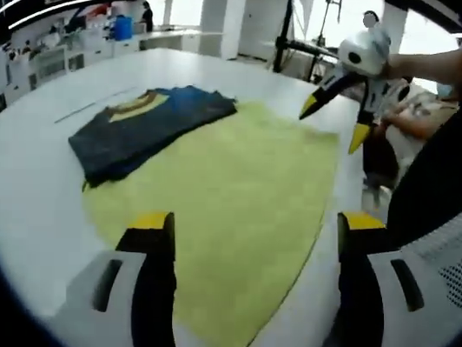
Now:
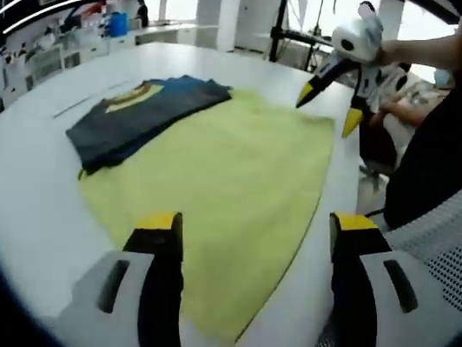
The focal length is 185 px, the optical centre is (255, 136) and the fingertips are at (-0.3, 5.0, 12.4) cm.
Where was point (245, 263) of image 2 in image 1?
[251, 276]
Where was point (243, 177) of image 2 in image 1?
[249, 194]
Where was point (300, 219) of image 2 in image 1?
[305, 234]
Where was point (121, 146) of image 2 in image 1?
[125, 159]
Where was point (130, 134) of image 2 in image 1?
[135, 146]
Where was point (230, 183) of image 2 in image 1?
[236, 200]
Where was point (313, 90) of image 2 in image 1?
[317, 102]
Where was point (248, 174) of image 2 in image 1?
[254, 190]
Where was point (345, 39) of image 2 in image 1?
[352, 52]
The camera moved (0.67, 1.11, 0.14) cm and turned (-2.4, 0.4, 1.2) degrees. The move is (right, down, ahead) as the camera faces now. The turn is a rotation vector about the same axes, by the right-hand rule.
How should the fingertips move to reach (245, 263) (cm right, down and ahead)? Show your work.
Same point in image 1: (251, 276)
Lens distortion: too large to triangulate
Depth by eye ≈ 12.4 cm
Right of the camera ≈ -0.8 cm
Down from the camera ≈ 10.3 cm
Offset = (right, down, depth) − fingertips = (-0.8, 10.3, 12.4) − (-0.3, 5.0, 12.4) = (-0.5, 5.3, 0.0) cm
Between the fingers? no
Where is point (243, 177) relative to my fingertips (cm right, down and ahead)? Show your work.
Same point in image 1: (249, 194)
Lens distortion: small
Corrected for the turn = (249, 194) rotated by (2.4, -0.4, -1.2) degrees = (249, 186)
Parallax in y = 186 − 177 = 9 px, too small to triangulate
Depth by eye ≈ 20.2 cm
Right of the camera ≈ -1.4 cm
Down from the camera ≈ 4.6 cm
Offset = (right, down, depth) − fingertips = (-1.4, 4.6, 20.2) − (-0.3, 5.0, 12.4) = (-1.1, -0.4, 7.8) cm
Between the fingers? no
